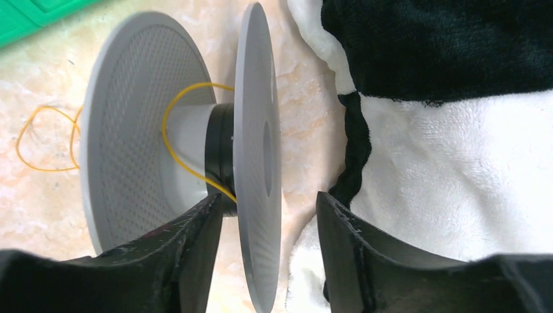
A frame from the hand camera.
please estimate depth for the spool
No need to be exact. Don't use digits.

sixteen centimetres

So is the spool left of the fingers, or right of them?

left

